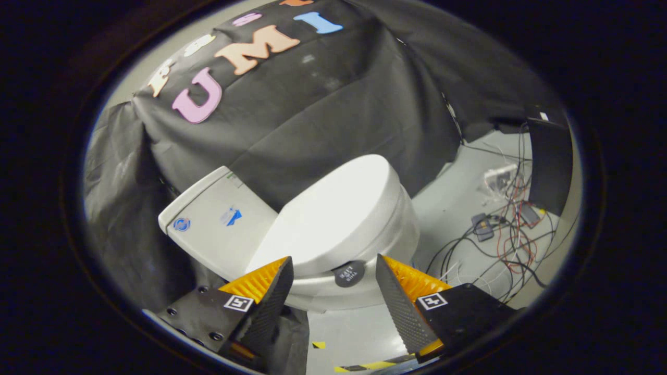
The distance from the camera to the point at (468,205) exceeds that to the point at (384,310) by 4.8 inches.
In this image, the depth of the point at (430,133) is roughly 27.9 inches.
Looking through the camera, the point at (444,187) is about 27.0 inches away.
The z-distance from the camera to the point at (256,161) is 26.5 inches.
From the point at (444,187) to the point at (441,184) it is 1.3 inches.
The camera is separated from the point at (441,184) by 28.0 inches.
